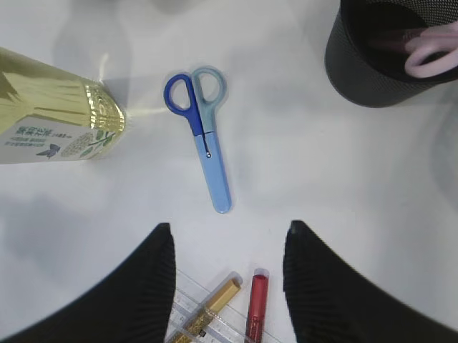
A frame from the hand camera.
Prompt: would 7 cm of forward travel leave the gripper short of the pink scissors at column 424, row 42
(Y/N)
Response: Y

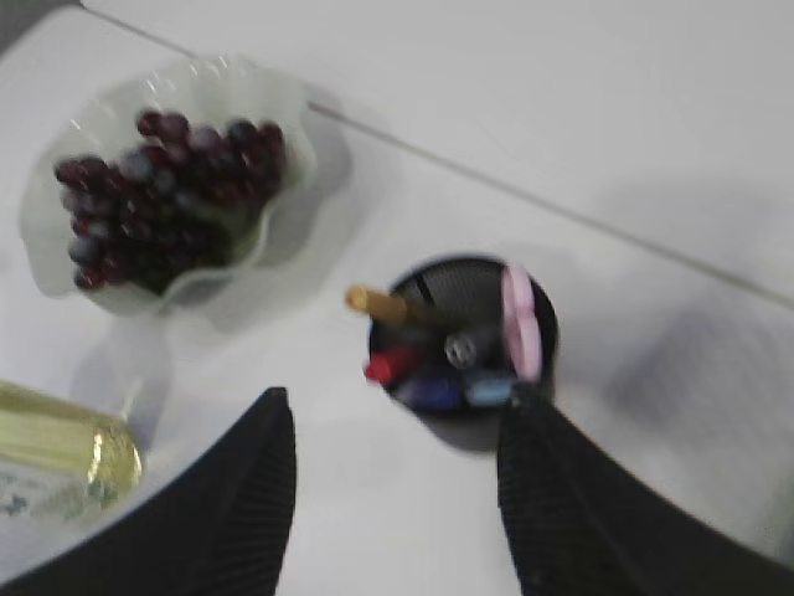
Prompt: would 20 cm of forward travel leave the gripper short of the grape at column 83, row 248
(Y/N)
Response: Y

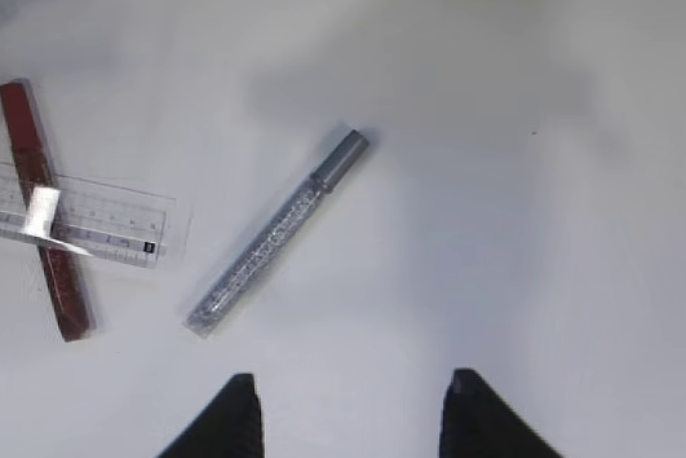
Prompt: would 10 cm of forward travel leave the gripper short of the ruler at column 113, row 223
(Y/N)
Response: Y

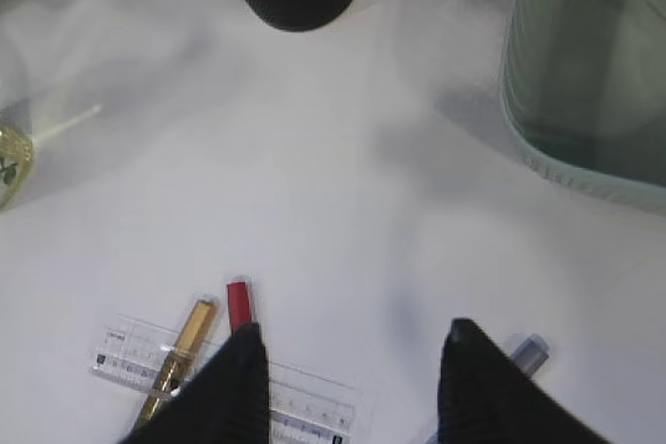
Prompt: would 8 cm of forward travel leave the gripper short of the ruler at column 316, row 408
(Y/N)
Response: Y

